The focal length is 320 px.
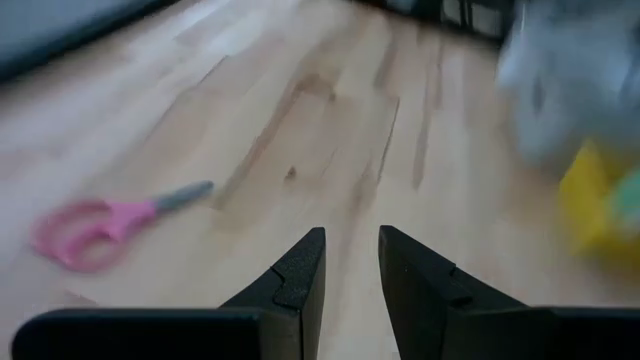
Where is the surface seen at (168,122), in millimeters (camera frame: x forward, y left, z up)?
(325, 155, 61)

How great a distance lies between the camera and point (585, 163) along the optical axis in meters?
0.334

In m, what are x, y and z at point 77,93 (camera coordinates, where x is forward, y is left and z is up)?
(0.323, 0.248, 0.091)

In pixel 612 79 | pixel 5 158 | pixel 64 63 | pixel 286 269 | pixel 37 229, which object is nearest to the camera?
pixel 286 269

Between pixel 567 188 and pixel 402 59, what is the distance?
0.301 meters

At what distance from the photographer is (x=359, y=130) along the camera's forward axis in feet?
1.250

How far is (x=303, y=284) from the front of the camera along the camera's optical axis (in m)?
0.067

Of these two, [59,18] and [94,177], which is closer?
[94,177]

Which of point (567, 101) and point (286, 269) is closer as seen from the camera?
point (286, 269)

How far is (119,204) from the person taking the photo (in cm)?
24.9

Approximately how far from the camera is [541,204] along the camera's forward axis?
0.361m

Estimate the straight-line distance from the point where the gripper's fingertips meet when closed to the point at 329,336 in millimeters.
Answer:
138

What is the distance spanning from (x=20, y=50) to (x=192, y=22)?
206mm

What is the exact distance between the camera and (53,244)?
22.1 cm

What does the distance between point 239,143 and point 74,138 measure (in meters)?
0.144

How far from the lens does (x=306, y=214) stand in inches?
11.33

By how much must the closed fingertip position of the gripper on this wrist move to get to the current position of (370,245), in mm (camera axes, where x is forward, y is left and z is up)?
(170, -31, -34)

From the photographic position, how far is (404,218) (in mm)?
307

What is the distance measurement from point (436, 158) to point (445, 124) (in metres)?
0.076

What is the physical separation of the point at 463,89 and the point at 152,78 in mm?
436

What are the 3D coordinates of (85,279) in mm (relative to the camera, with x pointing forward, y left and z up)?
(212, 157, -64)

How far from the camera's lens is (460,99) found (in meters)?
0.479

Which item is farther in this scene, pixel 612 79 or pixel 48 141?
pixel 612 79

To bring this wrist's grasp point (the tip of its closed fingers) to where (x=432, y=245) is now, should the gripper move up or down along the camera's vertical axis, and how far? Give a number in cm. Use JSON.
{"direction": "down", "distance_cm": 3.7}

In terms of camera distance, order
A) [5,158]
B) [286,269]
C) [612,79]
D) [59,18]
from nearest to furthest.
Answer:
1. [286,269]
2. [5,158]
3. [59,18]
4. [612,79]

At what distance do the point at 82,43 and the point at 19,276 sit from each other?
0.284 metres

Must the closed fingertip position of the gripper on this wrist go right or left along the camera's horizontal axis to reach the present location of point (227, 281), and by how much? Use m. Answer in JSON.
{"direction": "left", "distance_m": 0.079}
